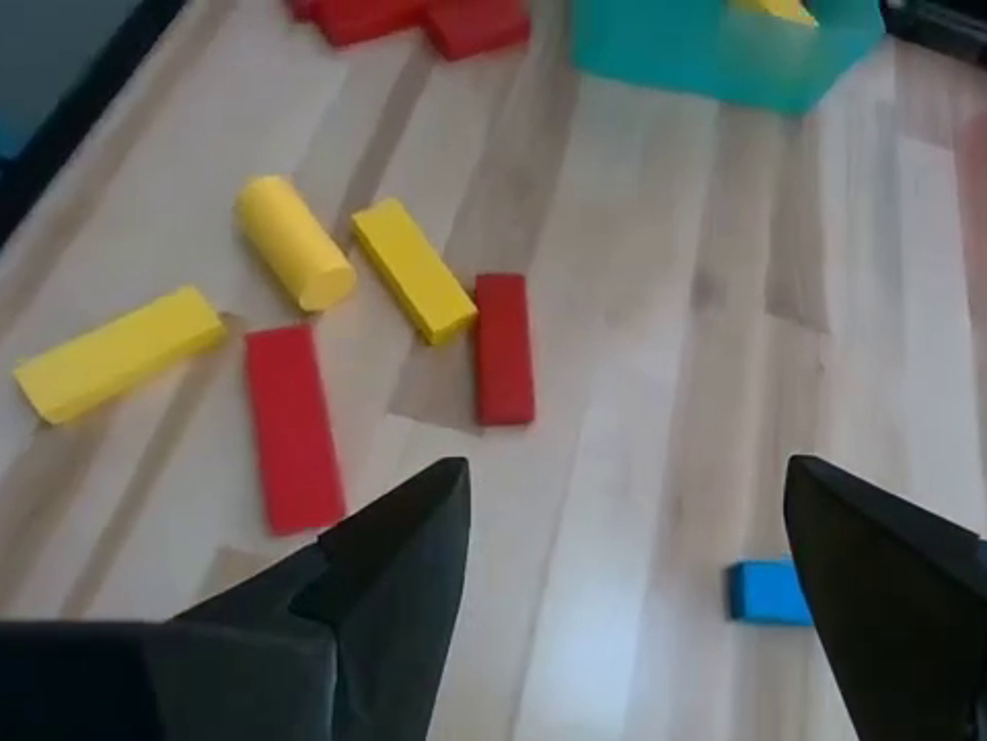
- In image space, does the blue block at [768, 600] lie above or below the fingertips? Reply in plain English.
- The blue block at [768, 600] appears below the fingertips in the camera image.
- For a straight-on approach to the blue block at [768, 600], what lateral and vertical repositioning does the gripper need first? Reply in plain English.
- To center the blue block at [768, 600] on the tool axis, the gripper moves 7.9 cm to the right and 13.6 cm down.
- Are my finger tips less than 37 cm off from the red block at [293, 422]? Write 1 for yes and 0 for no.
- 1
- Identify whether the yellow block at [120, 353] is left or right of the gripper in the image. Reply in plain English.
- To grasp the yellow block at [120, 353], the jaws have to slide left.
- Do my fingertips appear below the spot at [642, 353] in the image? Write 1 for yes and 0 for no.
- 1.
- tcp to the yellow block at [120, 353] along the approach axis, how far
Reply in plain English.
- The forward offset of the yellow block at [120, 353] from the gripper's fingertips along the approach axis is 16.3 cm.
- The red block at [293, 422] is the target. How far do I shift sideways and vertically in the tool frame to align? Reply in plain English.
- The alignment correction needed for the red block at [293, 422] in the end effector's frame is 12.2 cm to the left and 6.1 cm down.
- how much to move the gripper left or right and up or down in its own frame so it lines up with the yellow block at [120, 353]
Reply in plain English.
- To line the gripper up with the yellow block at [120, 353] in its own frame, it should move 19.3 cm to the left and 3.2 cm down.
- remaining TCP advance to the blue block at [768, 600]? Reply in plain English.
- Counting only the direction the gripper points, the blue block at [768, 600] is ahead of the jaw tips by 13.9 cm.
